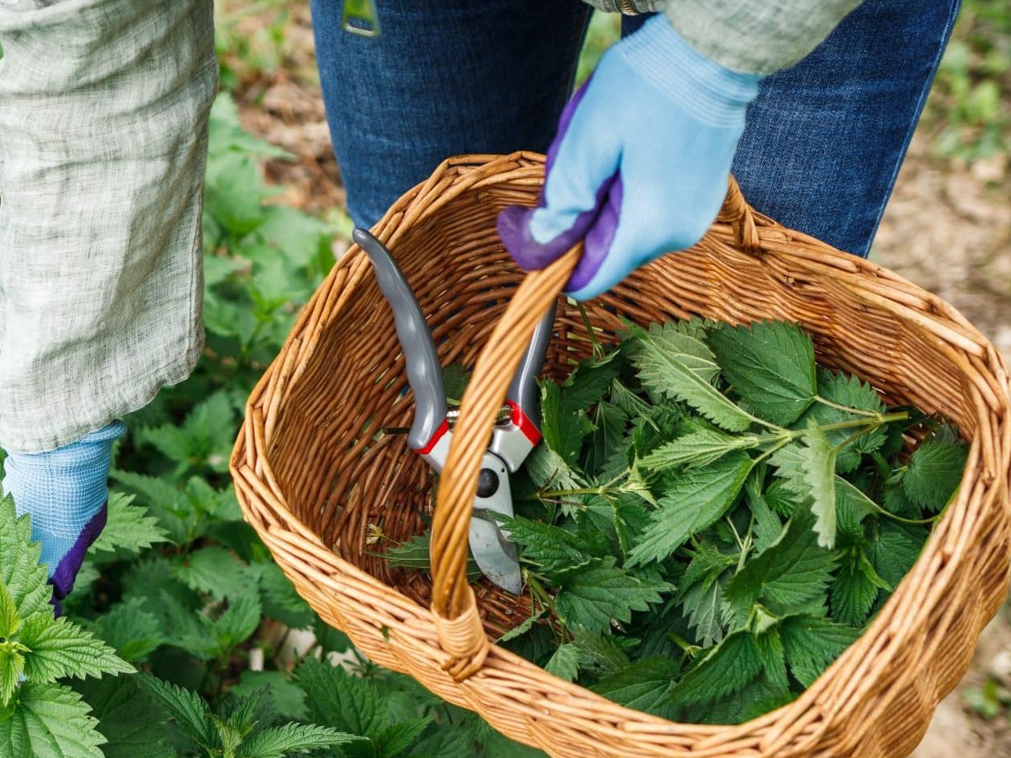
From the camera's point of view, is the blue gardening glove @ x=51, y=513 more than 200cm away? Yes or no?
no
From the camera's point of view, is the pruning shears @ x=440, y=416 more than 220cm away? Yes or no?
no
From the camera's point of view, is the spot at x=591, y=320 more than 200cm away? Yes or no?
no
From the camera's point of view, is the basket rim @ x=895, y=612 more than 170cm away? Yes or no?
no
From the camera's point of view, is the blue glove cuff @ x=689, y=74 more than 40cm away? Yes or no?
yes
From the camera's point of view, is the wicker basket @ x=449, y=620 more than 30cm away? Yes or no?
yes
